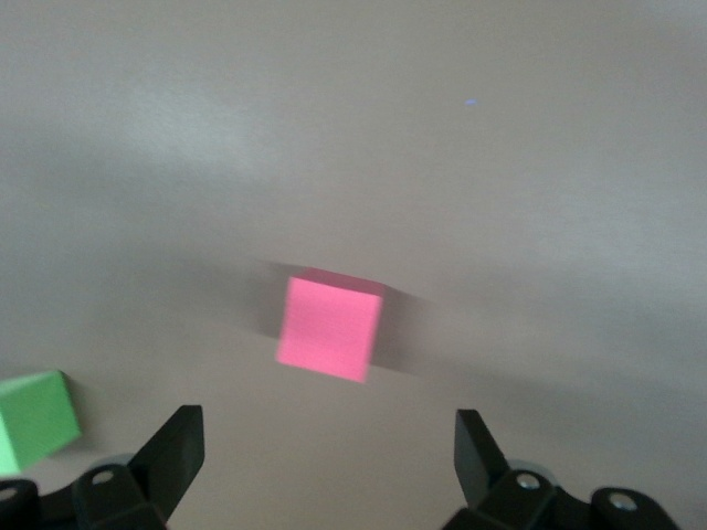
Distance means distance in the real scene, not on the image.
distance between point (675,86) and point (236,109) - 32 centimetres
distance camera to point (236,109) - 33 centimetres
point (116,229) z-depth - 35 centimetres
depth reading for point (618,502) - 10 centimetres
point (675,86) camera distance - 30 centimetres
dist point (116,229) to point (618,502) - 37 centimetres
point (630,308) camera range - 32 centimetres
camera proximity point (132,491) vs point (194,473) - point (132,491)
